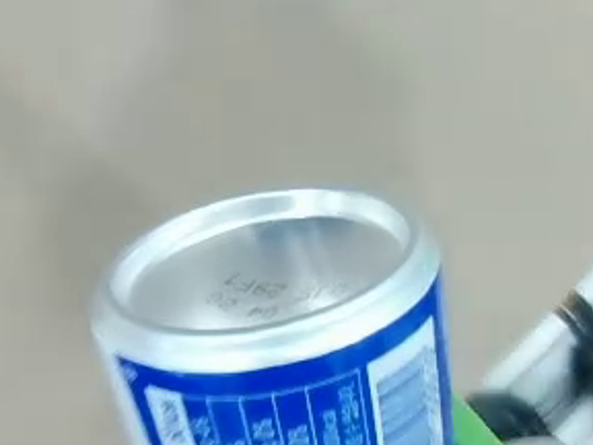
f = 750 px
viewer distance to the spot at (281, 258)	10.8 cm
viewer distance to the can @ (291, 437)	9.5 cm
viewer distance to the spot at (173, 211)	30.4 cm
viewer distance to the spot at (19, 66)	27.6 cm
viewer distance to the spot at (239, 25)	28.2 cm
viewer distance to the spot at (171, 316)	10.1 cm
